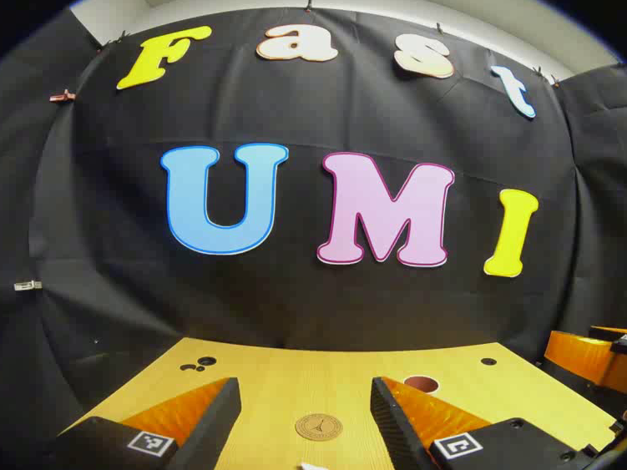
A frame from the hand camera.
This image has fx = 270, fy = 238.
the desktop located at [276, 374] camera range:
22.2 inches
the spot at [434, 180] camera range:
25.6 inches
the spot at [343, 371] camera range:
23.6 inches
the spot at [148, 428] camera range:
2.7 inches
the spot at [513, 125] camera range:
25.0 inches
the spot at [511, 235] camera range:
26.0 inches
